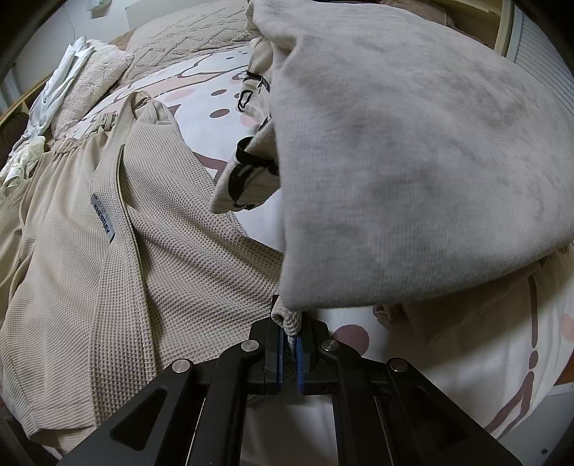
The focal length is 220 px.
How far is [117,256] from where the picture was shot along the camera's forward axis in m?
0.12

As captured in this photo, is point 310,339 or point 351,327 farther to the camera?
point 351,327

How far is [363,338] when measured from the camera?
0.322 feet

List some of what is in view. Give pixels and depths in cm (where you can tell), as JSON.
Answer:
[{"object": "folded grey garment", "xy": [412, 161]}, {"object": "grey label", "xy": [105, 222], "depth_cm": 13.6}, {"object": "patterned garment", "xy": [248, 179], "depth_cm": 7.7}, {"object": "beige pillow", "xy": [187, 39]}]

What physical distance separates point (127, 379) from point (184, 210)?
0.343 ft

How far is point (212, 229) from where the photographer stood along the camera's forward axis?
11.8 cm

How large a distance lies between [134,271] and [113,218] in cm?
5.4

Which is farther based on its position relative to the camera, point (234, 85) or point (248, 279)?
point (234, 85)

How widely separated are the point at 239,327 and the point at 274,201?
79 millimetres

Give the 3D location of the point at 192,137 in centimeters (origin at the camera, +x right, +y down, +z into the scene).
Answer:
(-9.9, -11.0, 19.1)

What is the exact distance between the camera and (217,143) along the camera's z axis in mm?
179

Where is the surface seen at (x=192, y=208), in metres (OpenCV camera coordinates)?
(-0.058, -0.022, 0.122)

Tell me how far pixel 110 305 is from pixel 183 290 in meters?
0.05

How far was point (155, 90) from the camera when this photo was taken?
12.59 inches

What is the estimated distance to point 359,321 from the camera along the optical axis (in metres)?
0.10

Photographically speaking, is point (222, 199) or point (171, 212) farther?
point (171, 212)

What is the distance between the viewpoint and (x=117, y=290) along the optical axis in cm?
10.2

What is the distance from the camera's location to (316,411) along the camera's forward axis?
0.270 feet
